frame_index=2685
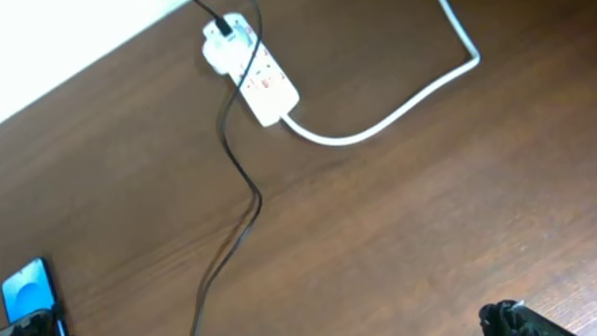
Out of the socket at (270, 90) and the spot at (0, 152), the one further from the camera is the spot at (0, 152).
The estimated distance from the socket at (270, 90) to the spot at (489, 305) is 37.2 cm.
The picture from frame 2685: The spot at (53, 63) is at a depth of 71.2 cm.
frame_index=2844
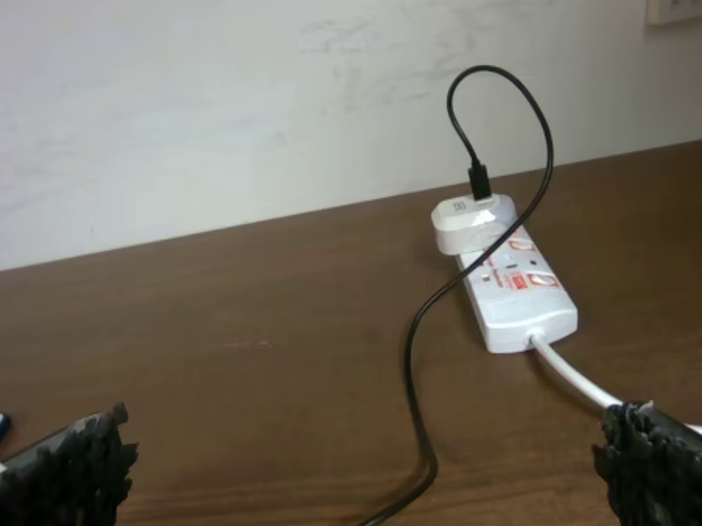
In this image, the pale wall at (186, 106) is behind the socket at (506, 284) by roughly 19.9 cm.
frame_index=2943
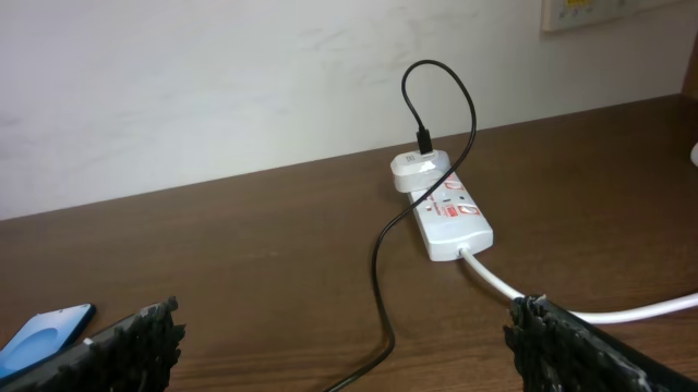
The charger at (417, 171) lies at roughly 41.1 cm from the camera.
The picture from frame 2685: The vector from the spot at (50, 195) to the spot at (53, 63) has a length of 22.8 cm.
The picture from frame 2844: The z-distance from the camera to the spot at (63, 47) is 54.3 cm.
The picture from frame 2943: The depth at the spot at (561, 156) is 47.8 cm.
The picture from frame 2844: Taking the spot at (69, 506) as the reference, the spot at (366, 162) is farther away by 52.0 cm.
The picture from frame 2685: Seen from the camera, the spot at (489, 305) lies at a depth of 45.8 cm.
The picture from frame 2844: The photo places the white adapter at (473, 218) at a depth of 41.0 cm.
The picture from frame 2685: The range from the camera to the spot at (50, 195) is 65.1 cm.
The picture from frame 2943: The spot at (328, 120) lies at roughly 59.4 cm from the camera.
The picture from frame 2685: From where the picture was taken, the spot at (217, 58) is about 61.6 cm away.
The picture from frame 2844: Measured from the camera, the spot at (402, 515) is 26.0 cm away.
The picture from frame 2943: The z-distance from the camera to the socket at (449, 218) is 36.4 cm.
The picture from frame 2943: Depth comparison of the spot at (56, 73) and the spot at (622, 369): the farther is the spot at (56, 73).
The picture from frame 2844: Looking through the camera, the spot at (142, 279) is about 56.5 cm away.
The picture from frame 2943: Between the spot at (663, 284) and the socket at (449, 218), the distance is 17.5 cm.
